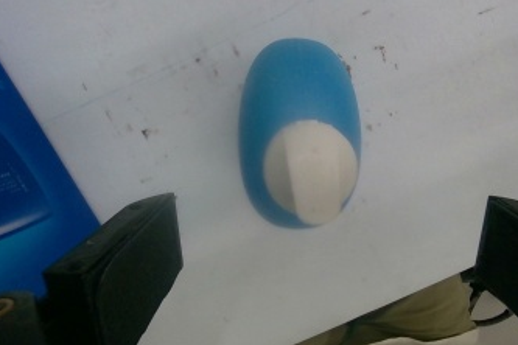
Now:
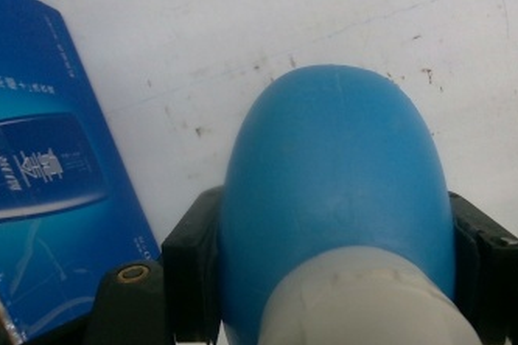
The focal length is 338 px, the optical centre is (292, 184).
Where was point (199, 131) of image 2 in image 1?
[146, 133]
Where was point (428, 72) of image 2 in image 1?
[381, 49]
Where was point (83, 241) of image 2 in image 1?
[23, 267]
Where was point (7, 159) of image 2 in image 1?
out of view
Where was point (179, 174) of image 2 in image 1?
[131, 180]
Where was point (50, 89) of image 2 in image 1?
out of view
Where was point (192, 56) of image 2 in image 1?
[126, 54]
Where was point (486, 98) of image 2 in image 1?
[443, 72]
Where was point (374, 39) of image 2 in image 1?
[320, 19]
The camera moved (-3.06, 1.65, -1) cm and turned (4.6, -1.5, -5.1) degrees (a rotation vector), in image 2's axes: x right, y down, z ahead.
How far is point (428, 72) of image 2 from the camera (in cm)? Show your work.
In image 1: (381, 49)
Lens distortion: small
Without the rotation = (381, 49) rotated by (-4.6, 1.5, 5.1) degrees = (398, 87)
Disparity in x = 398 - 428 = -30 px
Pixels from centre = 398 - 292 = 106 px
Depth = (focal length · move right - pixels from centre · move ahead) / disparity = (338 · (-3.06) - 106 · (-1)) / (-30) = (-1034.28 - (-106)) / (-30) = -928.28 / (-30) = 30.9 cm
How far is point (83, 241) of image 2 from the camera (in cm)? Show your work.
In image 1: (23, 267)
Lens distortion: small
Without the rotation = (23, 267) rotated by (-4.6, 1.5, 5.1) degrees = (25, 270)
Disparity in x = 25 - 83 = -58 px
Pixels from centre = 25 - 292 = -267 px
Depth = (focal length · move right - pixels from centre · move ahead) / disparity = (338 · (-3.06) - (-267) · (-1)) / (-58) = (-1034.28 - 267) / (-58) = -1301.28 / (-58) = 22.4 cm
